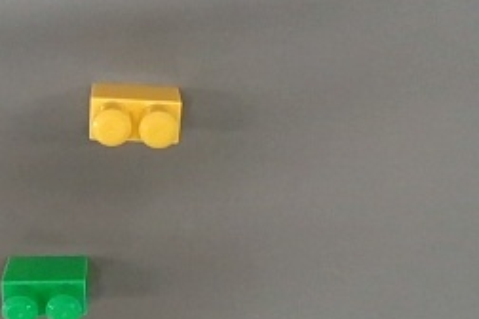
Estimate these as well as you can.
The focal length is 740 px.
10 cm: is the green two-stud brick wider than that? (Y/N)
N
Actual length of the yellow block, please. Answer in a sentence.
It's about 6.2 cm long.
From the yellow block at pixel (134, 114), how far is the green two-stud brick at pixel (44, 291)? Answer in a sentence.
They're about 15.3 cm apart.
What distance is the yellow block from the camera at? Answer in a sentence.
That's 50.1 cm.
